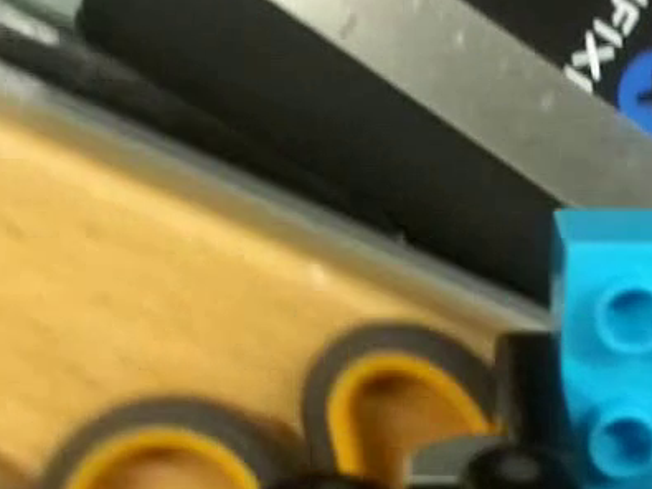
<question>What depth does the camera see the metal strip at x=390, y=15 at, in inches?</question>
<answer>Looks like 12.2 in.</answer>
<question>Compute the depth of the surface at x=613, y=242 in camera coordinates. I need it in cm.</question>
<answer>I'd estimate 14.6 cm.</answer>
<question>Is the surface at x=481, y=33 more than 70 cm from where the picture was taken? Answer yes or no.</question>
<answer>No.</answer>
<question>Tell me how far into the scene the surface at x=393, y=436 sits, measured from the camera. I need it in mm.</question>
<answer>It's about 189 mm away.</answer>
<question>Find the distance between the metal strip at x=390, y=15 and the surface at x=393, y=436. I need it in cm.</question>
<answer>Looks like 15.0 cm.</answer>
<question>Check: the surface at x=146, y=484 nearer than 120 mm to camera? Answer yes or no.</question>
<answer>No.</answer>
